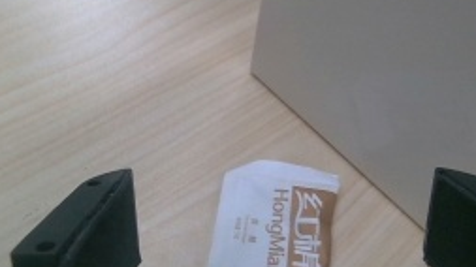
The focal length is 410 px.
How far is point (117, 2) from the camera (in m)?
0.229
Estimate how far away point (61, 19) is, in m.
0.218
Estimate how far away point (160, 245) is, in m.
0.162
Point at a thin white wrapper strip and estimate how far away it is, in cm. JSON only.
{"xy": [271, 234], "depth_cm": 16.3}
